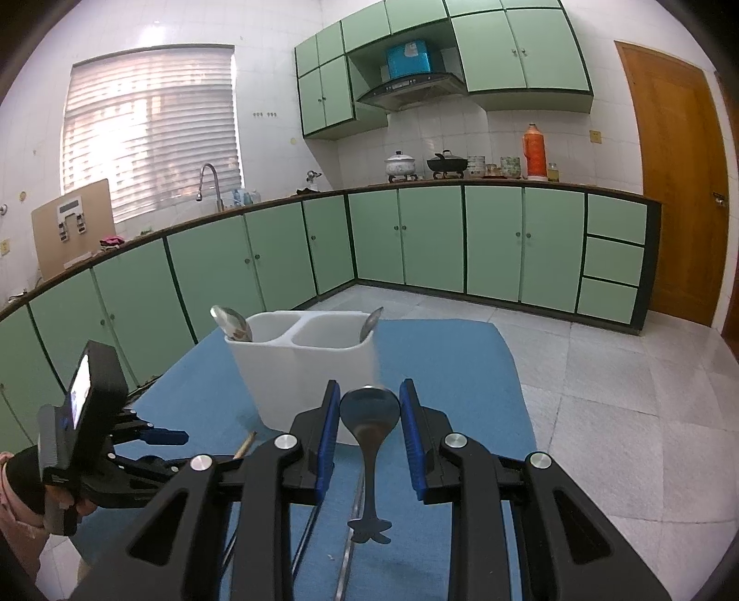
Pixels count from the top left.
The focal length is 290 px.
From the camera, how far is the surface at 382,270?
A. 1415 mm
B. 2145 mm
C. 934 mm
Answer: B
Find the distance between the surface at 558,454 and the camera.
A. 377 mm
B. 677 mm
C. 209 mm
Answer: B
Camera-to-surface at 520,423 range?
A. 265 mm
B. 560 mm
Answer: A
